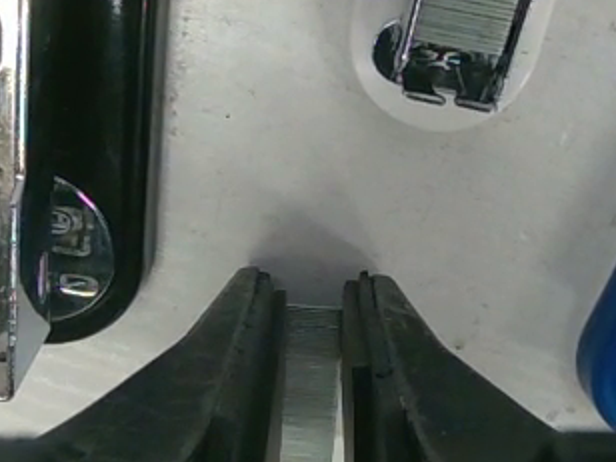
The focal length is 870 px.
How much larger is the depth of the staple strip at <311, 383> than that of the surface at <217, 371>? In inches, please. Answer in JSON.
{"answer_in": 2.5}
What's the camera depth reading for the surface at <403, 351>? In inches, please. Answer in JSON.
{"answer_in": 4.0}
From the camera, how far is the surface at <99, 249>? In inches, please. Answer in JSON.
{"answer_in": 5.5}
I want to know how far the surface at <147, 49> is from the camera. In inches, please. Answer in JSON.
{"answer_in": 4.9}
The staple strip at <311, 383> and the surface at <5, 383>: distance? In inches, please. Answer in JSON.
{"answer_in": 2.2}
